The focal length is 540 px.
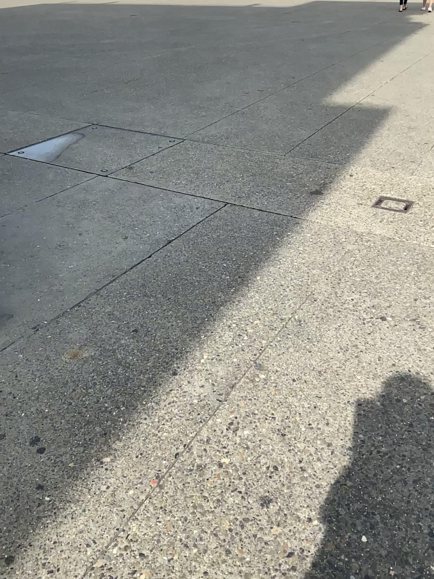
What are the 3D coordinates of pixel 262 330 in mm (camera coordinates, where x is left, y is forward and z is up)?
(-212, 2516, -188)

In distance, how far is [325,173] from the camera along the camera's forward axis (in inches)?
172

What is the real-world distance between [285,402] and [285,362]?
24cm

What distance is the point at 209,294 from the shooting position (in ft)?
9.14

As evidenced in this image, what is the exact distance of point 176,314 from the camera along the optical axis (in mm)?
2624

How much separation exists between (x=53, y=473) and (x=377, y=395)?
4.08 feet

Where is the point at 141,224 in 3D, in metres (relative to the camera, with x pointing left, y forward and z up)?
(0.50, 3.55, 0.43)

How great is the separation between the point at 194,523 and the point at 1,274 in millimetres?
1922

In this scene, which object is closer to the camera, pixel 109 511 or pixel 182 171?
pixel 109 511

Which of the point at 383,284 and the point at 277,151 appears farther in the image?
the point at 277,151

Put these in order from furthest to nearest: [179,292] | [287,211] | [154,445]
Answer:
[287,211] → [179,292] → [154,445]

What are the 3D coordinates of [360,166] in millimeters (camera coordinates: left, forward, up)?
(-1217, 4528, 1044)

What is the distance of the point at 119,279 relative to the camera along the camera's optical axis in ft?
9.59

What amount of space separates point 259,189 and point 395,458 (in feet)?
8.64

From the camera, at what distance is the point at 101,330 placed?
252 centimetres

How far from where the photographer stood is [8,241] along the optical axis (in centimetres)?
333

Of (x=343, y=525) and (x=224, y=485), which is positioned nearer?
(x=343, y=525)

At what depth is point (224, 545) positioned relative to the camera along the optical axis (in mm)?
1606

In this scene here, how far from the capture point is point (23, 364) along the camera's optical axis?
90.6 inches

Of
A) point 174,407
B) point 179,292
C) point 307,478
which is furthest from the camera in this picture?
point 179,292

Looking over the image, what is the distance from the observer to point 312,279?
2910 millimetres

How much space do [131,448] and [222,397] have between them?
0.41 meters

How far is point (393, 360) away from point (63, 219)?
2.34m
